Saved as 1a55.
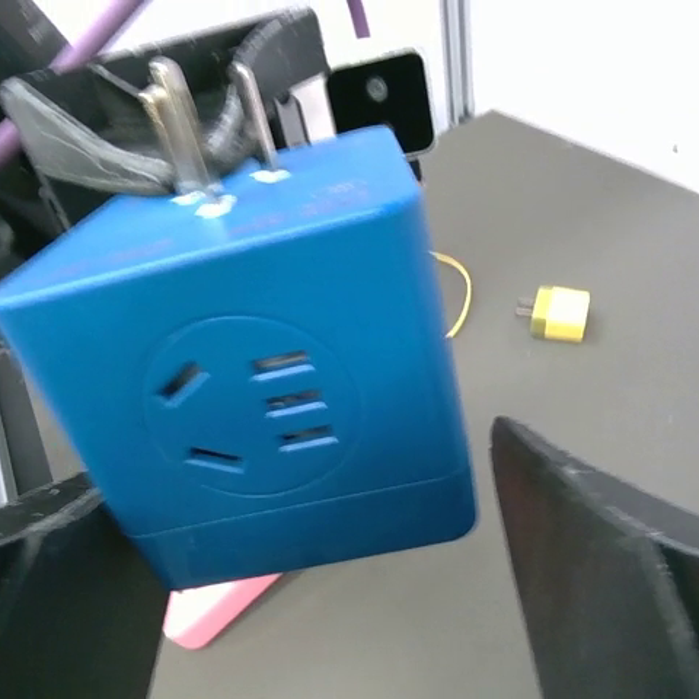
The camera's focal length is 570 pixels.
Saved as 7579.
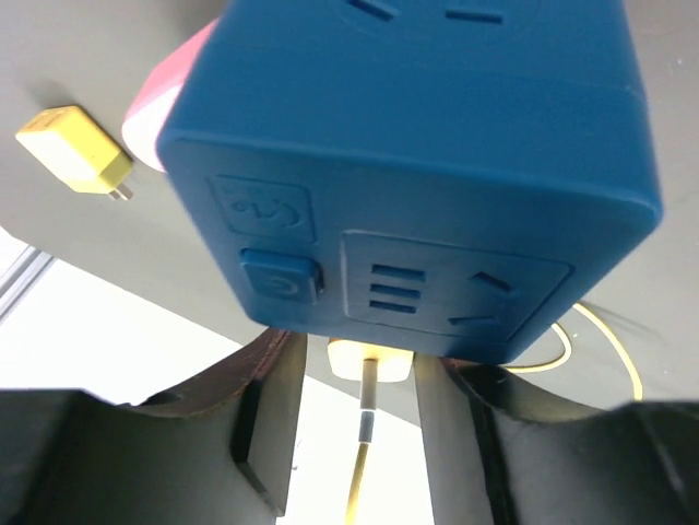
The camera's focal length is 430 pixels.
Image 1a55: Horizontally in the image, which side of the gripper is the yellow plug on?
right

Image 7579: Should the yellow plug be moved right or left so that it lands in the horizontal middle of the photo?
right

